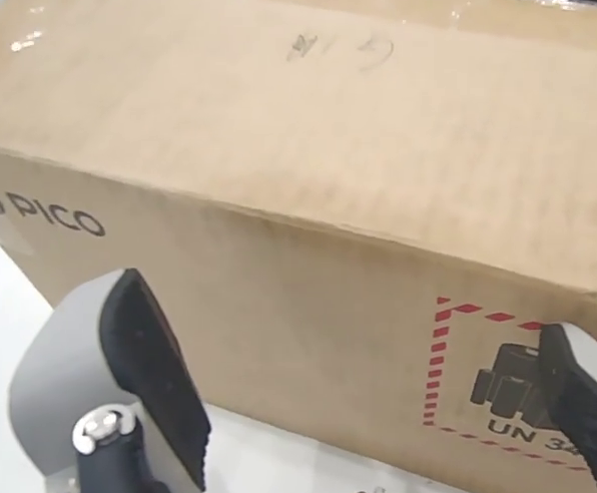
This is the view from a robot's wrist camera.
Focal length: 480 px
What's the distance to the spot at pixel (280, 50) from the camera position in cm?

Approx. 15.2 cm

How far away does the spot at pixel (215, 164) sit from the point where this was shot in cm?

Approx. 13.8 cm

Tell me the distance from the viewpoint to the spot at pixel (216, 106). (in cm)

Approx. 14.9 cm

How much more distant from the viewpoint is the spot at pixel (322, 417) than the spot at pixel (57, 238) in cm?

Approx. 3.2 cm

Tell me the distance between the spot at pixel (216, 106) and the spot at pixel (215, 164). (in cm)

Approx. 2.2 cm

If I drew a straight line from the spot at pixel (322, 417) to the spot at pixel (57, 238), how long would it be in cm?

Approx. 12.9 cm

